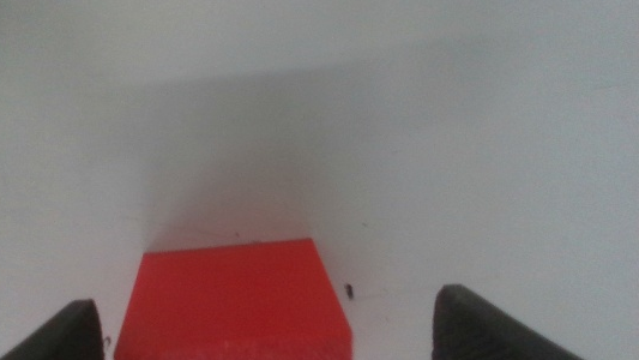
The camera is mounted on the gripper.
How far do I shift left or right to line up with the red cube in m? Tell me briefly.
Looks like 0.009 m left.
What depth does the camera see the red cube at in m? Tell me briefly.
Roughly 0.110 m from the viewpoint.
